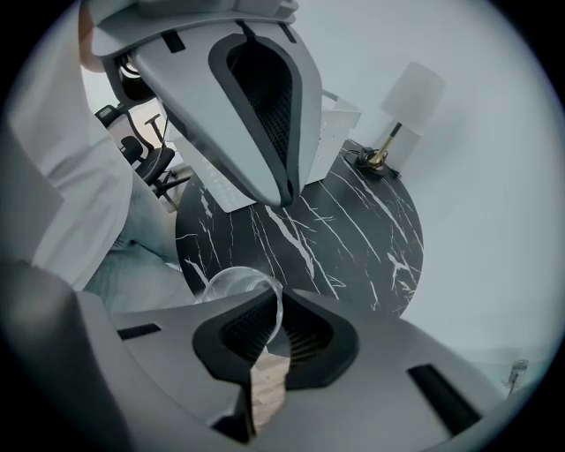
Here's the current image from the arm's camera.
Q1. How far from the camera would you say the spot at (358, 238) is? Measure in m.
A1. 0.315 m.

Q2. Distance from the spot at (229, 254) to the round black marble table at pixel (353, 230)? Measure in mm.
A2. 308 mm.

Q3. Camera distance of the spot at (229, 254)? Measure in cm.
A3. 28.1 cm.

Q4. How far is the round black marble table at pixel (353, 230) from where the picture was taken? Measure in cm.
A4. 32.4 cm.

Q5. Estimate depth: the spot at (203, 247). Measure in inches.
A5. 11.1 in.

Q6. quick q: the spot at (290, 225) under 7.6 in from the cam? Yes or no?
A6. No.

